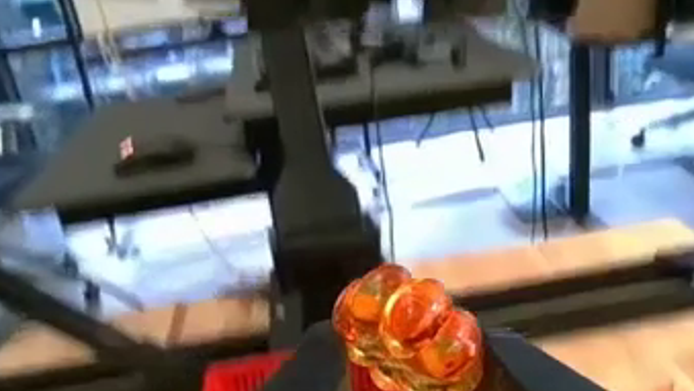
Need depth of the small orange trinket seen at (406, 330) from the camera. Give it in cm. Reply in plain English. The depth of the small orange trinket seen at (406, 330) is 9 centimetres.
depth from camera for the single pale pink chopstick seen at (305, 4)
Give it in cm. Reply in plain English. I can't tell, because I don't see any single pale pink chopstick.
